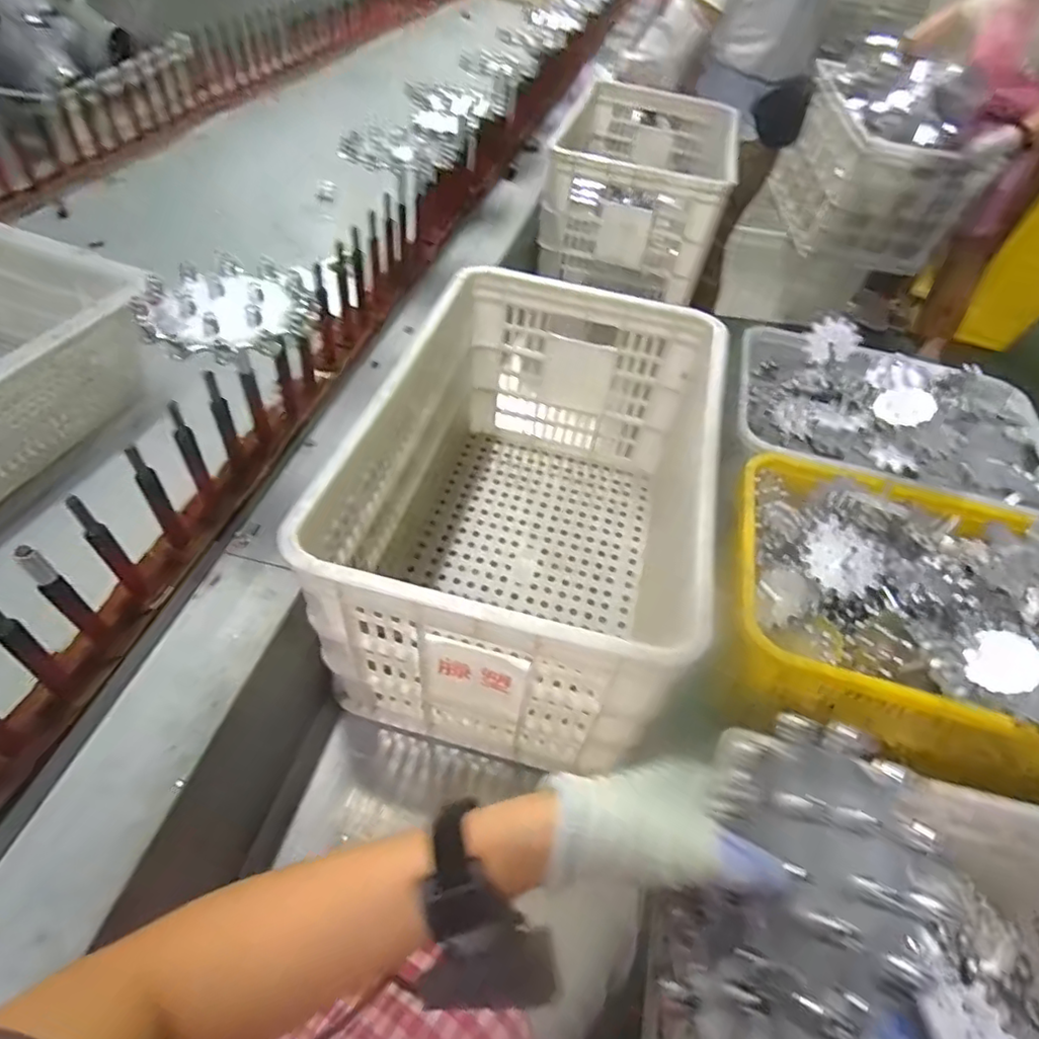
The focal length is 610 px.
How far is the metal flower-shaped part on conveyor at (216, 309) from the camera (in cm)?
57.7
